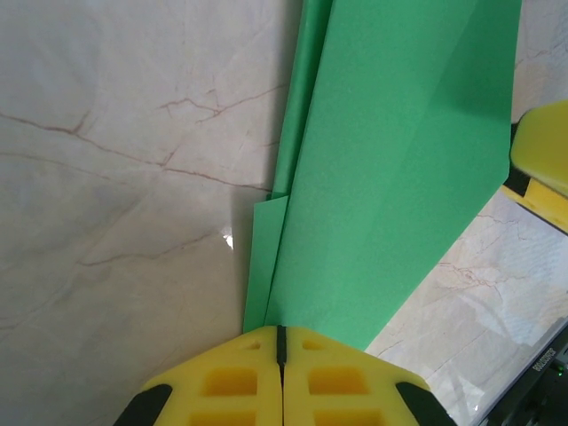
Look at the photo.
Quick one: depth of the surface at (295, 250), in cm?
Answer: Depth: 8.5 cm.
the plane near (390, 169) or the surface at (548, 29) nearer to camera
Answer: The plane near (390, 169) is closest.
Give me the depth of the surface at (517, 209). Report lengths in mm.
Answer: Its depth is about 180 mm.
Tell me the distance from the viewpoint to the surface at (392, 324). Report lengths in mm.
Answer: That's 134 mm.
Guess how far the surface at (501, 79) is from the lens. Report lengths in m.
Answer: Maybe 0.120 m.
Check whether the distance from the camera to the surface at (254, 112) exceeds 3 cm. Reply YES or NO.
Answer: YES
